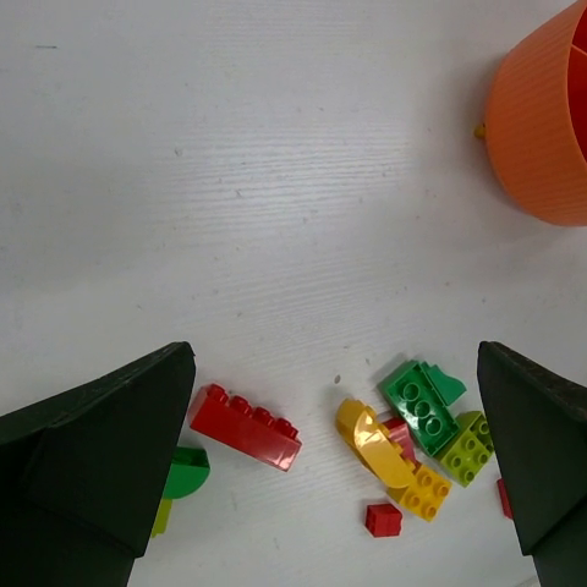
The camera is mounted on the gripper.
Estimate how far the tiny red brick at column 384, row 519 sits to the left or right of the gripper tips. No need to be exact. right: 3 centimeters
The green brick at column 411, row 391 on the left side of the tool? no
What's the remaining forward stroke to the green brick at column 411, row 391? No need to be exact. ~8 centimeters
